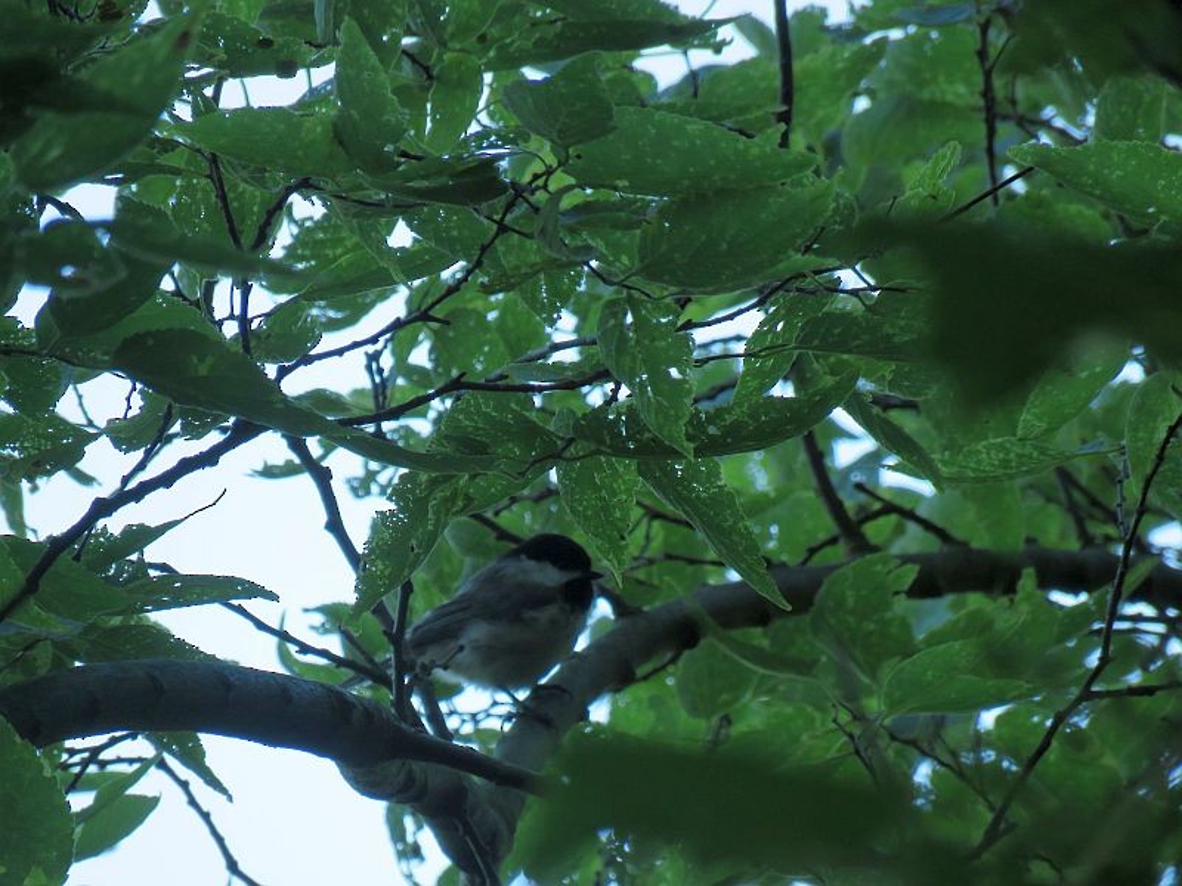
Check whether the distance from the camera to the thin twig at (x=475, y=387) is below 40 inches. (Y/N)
Y
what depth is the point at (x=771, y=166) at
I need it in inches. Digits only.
25.4
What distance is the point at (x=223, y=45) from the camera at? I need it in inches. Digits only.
28.0
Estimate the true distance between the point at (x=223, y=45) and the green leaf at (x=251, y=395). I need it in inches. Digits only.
5.6
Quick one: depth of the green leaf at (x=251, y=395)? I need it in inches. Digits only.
25.3
